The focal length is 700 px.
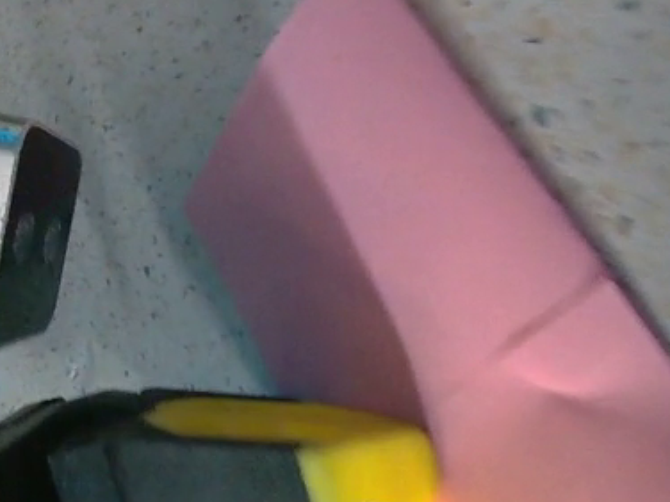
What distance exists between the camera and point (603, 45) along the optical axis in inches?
5.28

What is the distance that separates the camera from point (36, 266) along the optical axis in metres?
0.143

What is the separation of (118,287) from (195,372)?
0.056m

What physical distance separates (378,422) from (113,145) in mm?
162

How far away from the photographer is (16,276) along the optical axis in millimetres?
135

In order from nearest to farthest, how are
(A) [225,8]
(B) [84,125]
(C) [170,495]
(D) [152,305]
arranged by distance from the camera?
(C) [170,495] < (A) [225,8] < (D) [152,305] < (B) [84,125]

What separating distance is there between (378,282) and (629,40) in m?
0.078

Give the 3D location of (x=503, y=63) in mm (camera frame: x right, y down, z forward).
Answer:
(36, -40, 150)

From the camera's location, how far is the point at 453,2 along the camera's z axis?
6.29 inches

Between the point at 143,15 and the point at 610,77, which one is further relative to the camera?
the point at 143,15

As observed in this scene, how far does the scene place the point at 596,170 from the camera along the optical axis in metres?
0.134

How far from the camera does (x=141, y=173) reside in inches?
9.96

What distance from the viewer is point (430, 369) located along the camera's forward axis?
161 millimetres

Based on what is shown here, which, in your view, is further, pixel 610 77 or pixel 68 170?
pixel 68 170

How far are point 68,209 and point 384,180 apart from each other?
72 mm

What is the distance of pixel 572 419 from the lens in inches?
5.35

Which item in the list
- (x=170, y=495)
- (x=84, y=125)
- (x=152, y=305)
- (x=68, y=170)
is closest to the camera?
(x=170, y=495)

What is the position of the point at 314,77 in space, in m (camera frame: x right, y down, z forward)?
(-0.005, -0.046, 0.190)

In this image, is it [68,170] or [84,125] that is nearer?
[68,170]

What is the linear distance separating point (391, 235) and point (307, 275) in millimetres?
32

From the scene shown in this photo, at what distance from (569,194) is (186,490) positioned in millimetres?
93

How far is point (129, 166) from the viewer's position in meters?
0.259

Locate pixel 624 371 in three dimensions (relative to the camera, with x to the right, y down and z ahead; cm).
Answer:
(5.5, 2.3, 12.9)
